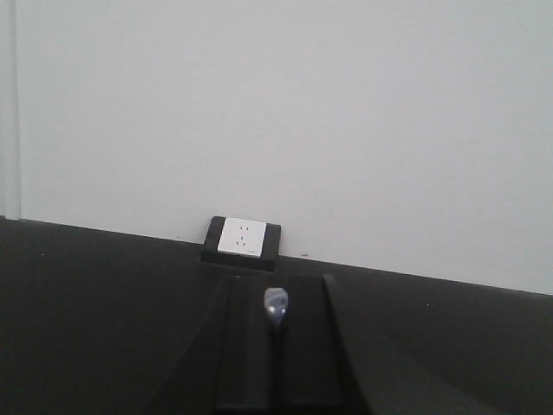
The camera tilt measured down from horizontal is 16 degrees.
